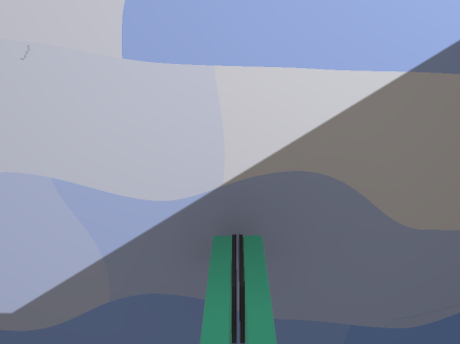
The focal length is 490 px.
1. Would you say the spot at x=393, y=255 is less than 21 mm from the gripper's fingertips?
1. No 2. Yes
1
